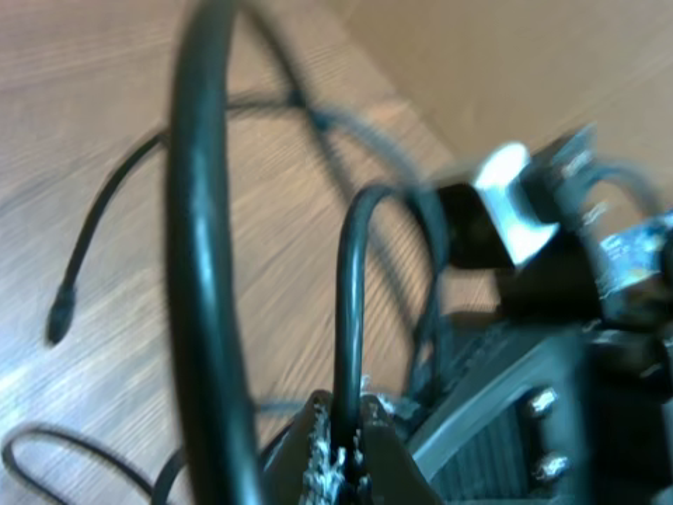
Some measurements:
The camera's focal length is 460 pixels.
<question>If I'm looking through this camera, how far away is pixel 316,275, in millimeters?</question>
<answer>539</answer>
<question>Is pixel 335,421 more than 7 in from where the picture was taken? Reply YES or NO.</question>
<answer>NO.</answer>
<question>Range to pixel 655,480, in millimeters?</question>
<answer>133</answer>
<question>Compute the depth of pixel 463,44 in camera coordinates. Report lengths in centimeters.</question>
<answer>72.9</answer>
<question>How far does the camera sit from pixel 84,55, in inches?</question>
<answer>19.3</answer>
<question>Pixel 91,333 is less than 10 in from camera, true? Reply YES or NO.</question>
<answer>NO.</answer>
